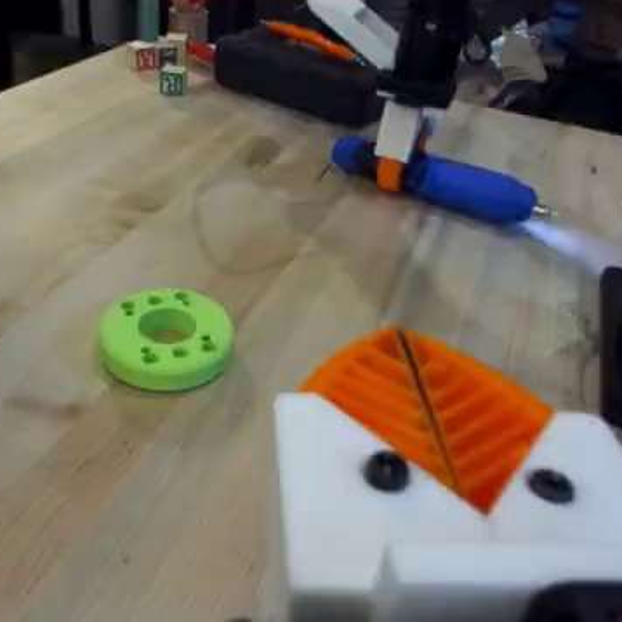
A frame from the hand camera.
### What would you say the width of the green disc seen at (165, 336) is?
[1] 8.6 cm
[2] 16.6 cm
[1] 8.6 cm

